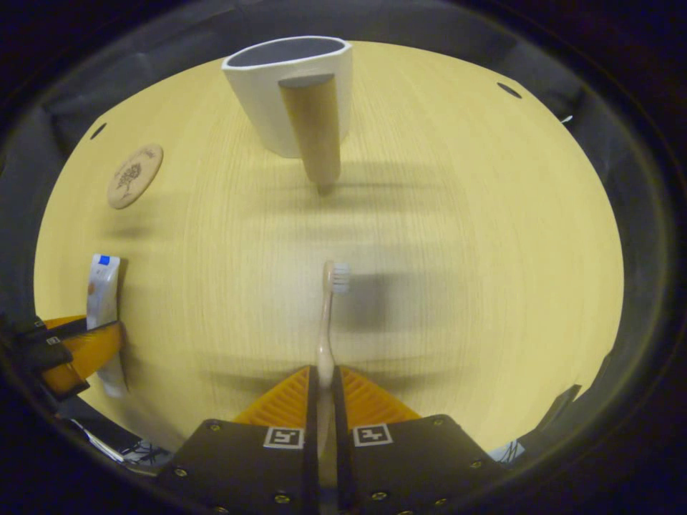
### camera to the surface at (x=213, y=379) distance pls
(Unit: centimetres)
13.8 centimetres.

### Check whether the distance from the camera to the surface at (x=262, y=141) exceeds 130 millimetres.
Yes

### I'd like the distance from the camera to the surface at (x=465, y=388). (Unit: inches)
That's 5.6 inches.

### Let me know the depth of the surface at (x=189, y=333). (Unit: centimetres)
About 14.5 centimetres.

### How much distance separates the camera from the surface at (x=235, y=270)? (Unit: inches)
6.1 inches or so.

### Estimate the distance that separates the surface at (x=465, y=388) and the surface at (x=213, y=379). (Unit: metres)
It's about 0.206 metres.

